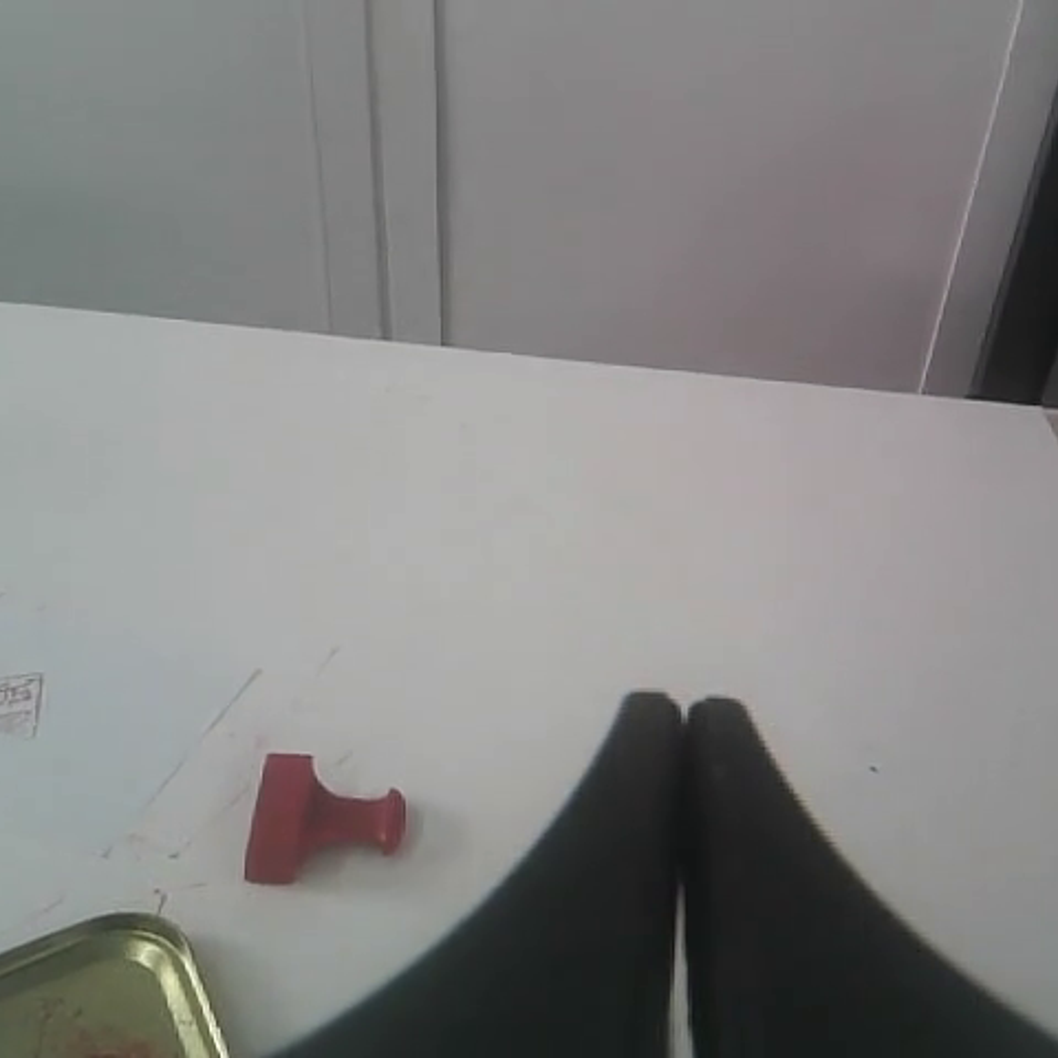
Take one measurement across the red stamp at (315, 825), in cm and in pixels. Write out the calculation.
Actual span ≈ 5.3 cm
Endpoints: (255, 814), (402, 842)
Span in pixels = √((402 − 255)² + (842 − 814)²) = 150 px
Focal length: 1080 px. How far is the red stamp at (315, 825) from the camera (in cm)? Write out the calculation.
Distance = focal length × actual span ÷ span in pixels = 1080 × 5.3 ÷ 150 = 38.2 cm
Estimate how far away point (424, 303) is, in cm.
93.7
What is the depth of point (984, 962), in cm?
39.7
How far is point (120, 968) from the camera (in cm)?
36.3
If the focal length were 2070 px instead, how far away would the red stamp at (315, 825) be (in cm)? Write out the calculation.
Distance = focal length × actual span ÷ span in pixels = 2070 × 5.3 ÷ 150 = 73.1 cm
